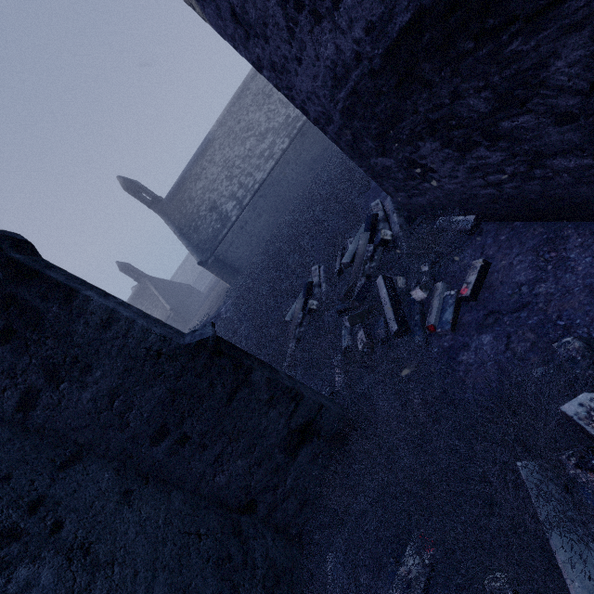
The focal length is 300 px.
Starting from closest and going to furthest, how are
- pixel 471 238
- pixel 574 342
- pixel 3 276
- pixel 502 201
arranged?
1. pixel 574 342
2. pixel 3 276
3. pixel 502 201
4. pixel 471 238

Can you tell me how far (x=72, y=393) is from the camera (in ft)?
7.64

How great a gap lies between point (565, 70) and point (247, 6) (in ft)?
10.5

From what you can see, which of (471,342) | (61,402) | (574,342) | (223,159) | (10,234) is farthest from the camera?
(223,159)

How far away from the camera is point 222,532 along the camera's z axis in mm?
2535

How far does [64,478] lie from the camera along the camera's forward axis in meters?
2.12

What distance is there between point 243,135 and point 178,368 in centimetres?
2624

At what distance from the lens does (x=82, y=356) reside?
92.0 inches

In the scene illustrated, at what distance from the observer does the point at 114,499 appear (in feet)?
7.24

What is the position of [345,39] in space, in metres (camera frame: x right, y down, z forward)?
(0.44, -2.35, 2.71)

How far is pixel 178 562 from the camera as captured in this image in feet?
7.00

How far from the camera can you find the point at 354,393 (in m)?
3.67

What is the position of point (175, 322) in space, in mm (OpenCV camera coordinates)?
(-16682, 3515, 40906)

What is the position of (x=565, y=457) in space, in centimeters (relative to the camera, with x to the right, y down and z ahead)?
(146, 87, 162)

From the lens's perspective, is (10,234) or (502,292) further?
(502,292)

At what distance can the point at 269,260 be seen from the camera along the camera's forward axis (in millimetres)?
13344

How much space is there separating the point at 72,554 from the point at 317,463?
6.69ft

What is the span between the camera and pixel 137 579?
1.91 m

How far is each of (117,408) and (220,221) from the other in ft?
74.9

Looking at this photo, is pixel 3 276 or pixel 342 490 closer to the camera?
pixel 3 276

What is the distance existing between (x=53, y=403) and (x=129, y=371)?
1.82ft

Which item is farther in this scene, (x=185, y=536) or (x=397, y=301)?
(x=397, y=301)

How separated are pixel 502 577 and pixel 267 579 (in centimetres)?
177
